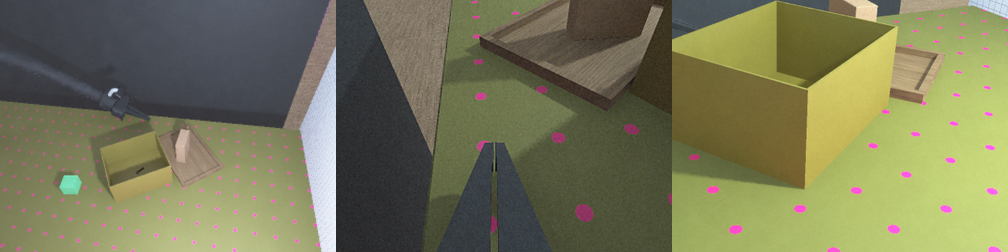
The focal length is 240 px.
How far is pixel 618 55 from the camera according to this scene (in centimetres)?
22.5

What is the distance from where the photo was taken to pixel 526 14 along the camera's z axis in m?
0.273

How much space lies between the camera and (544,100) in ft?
0.634

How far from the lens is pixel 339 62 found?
18.00 inches

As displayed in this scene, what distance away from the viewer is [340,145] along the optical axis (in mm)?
446

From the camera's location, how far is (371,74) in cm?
58.2

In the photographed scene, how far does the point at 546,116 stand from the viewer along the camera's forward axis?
0.182m
